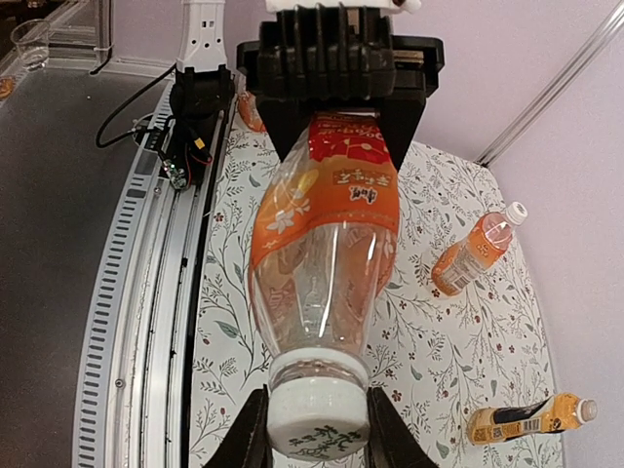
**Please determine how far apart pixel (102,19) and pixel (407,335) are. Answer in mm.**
800 mm

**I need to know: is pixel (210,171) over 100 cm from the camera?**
no

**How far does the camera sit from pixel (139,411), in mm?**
303 mm

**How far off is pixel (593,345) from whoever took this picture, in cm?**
49.0 cm

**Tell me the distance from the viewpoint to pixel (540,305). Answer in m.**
0.637 m

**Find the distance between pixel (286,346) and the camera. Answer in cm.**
9.4 cm

